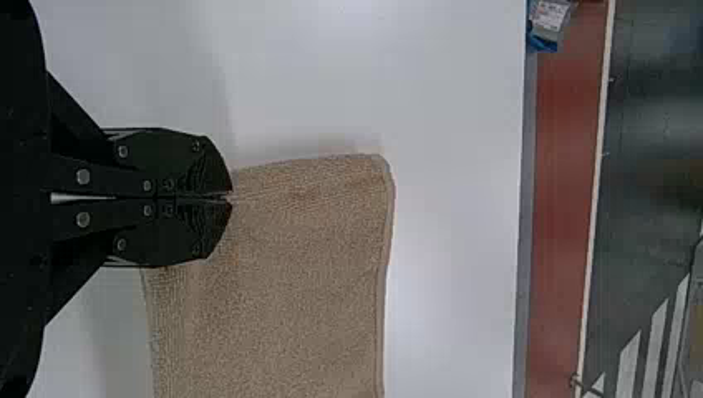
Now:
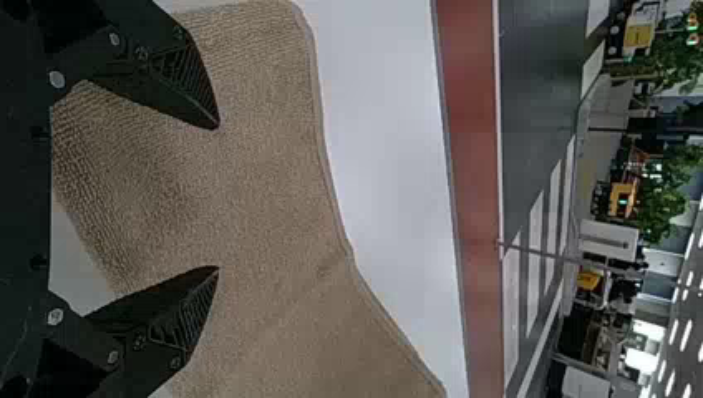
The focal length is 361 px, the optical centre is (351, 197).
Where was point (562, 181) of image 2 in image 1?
[668, 326]
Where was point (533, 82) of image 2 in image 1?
[639, 207]
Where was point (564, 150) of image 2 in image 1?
[674, 288]
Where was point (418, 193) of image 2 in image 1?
[480, 327]
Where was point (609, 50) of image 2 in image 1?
out of view
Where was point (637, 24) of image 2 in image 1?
out of view
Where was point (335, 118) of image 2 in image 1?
[406, 244]
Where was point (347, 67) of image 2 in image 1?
[428, 198]
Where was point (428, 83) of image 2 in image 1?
[509, 219]
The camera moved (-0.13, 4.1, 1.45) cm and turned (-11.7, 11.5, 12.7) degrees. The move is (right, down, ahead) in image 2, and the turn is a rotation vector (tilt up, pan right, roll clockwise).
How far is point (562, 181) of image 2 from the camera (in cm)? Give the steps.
Match in image 1: (668, 326)
Lens distortion: small
Corrected for the turn = (668, 326) rotated by (11.7, -11.5, -12.7) degrees = (560, 183)
Disparity in x = 560 - 562 = -2 px, too small to triangulate
Estimated depth ≈ 542.0 cm
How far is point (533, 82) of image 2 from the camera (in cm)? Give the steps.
Match in image 1: (639, 207)
Lens distortion: small
Corrected for the turn = (639, 207) rotated by (11.7, -11.5, -12.7) degrees = (531, 86)
Disparity in y = 86 - 82 = 4 px, too small to triangulate
Estimated depth ≈ 358.9 cm
